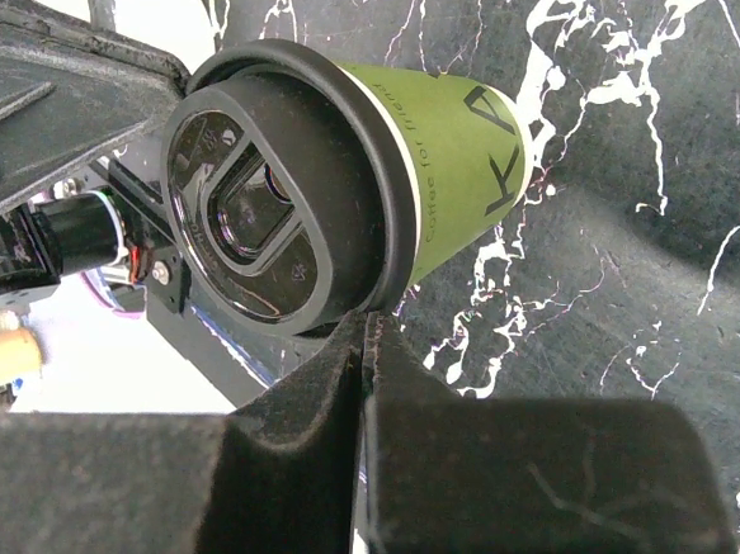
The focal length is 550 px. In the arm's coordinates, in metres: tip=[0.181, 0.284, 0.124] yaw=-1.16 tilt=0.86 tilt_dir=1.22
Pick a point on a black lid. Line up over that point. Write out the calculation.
Black lid: at (276, 217)
Going straight down, the gripper lands at: (544, 232)
Gap right in the picture ≈ -0.023 m
Gap up in the picture ≈ 0.027 m
Picture right, in the arm's axes = (cos(yaw), sin(yaw)) = (cos(-1.16), sin(-1.16)) = (0.399, -0.917)
Picture up, in the arm's axes = (-sin(yaw), cos(yaw)) = (0.917, 0.399)
Move = gap right * picture right + gap up * picture up = -0.023 * (0.399, -0.917) + 0.027 * (0.917, 0.399) = (0.016, 0.032) m
Target = tip + move = (0.181, 0.284) + (0.016, 0.032) = (0.197, 0.316) m
Length of the move = sqrt(0.016^2 + 0.032^2) = 0.036 m
Lined up to begin with (within 0.02 m)? 0.036 >= 0.02, so no
